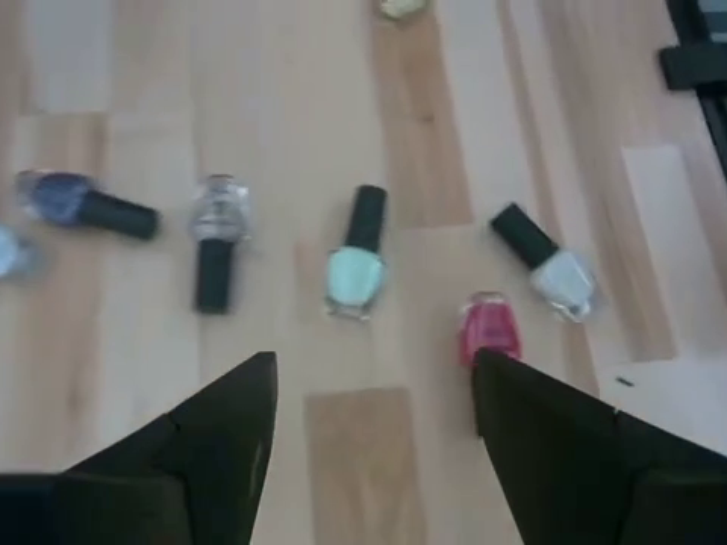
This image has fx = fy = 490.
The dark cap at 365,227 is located 12.3 cm from the end effector's fingertips.
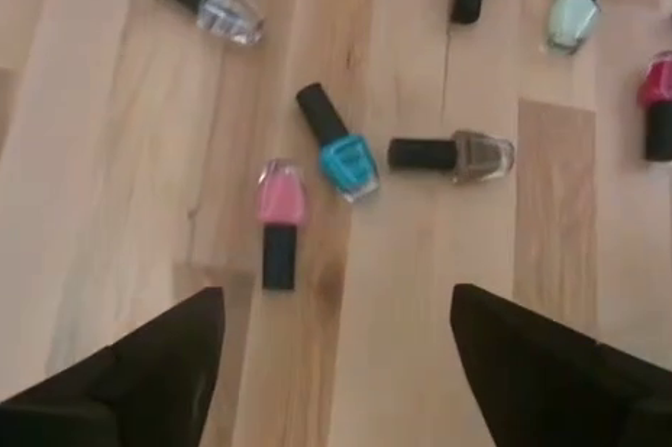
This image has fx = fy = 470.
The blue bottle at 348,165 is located 12.9 cm from the end effector's fingertips.
